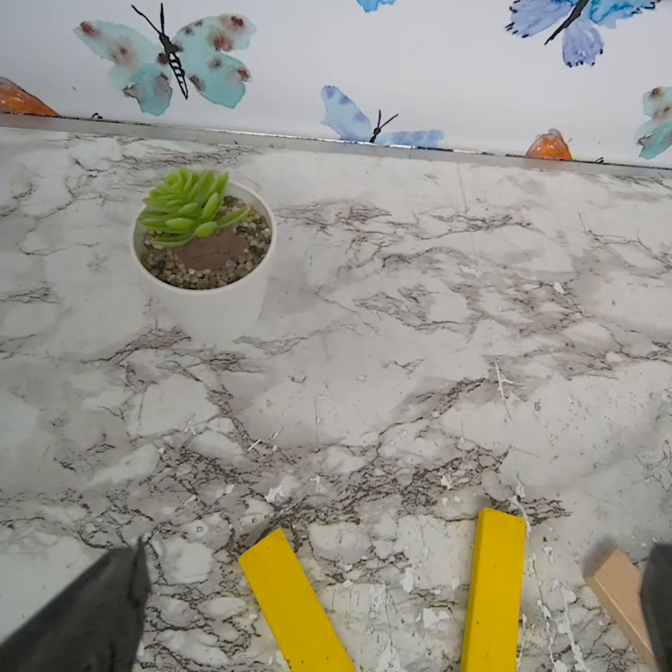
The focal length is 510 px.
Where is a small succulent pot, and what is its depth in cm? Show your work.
Position in the image: (205, 277)
Edge pixels: (129, 238), (270, 273)
Apparent span = √((270 - 129)² + (273 - 238)²) = 145 px
Physical span ≈ 9.0 cm
Depth = focal length · physical span / apparent span = 510 · 9.0 / 145 = 31.7 cm
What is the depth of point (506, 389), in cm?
40.8
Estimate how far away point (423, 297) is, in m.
0.442
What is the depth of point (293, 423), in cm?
36.7
